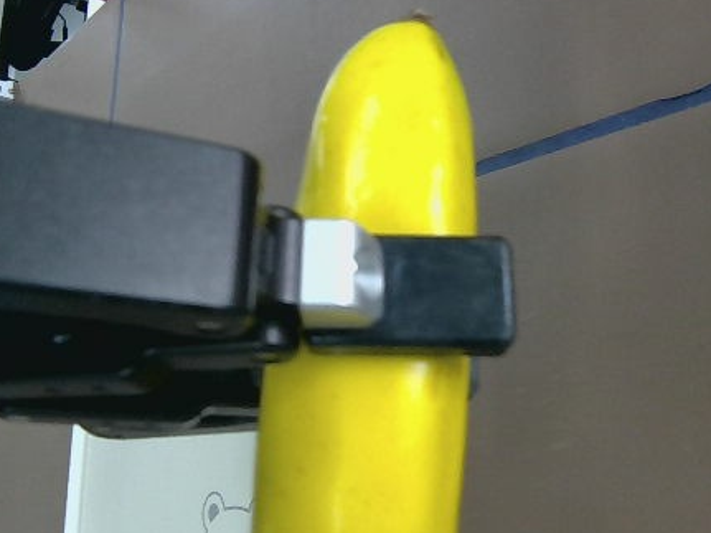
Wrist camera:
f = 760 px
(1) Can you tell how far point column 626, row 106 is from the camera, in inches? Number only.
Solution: 15.8
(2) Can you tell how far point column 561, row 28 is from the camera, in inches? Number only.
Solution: 17.4
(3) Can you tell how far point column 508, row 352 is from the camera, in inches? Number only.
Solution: 16.9
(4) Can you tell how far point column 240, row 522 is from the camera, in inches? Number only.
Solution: 23.7
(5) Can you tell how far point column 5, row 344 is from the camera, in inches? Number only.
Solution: 5.4
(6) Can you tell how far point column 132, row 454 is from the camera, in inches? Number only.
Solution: 29.5
